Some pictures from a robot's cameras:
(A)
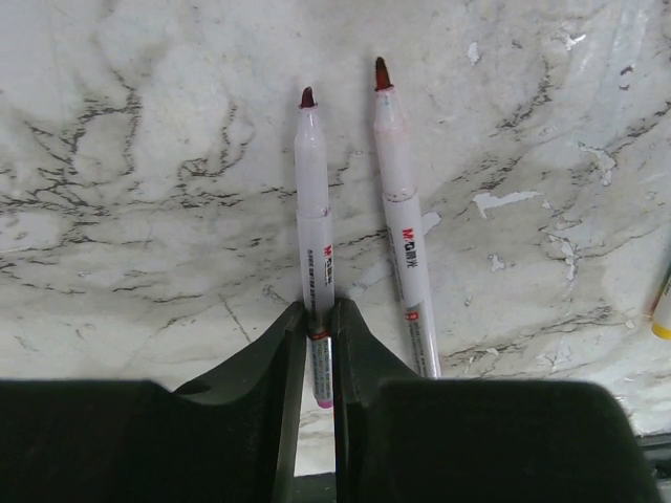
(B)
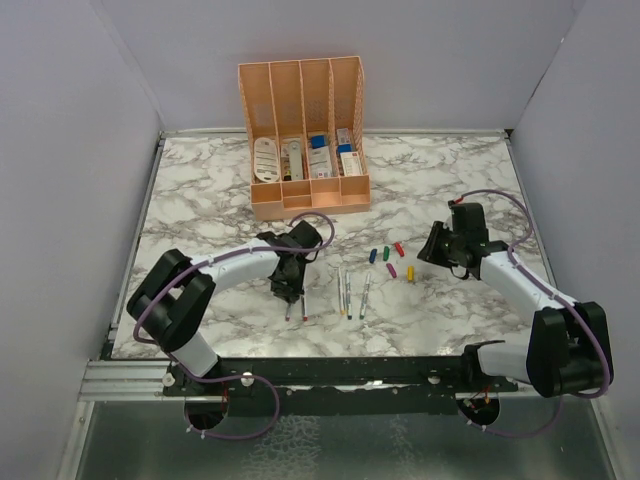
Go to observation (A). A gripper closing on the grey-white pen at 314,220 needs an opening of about 1.0 cm.
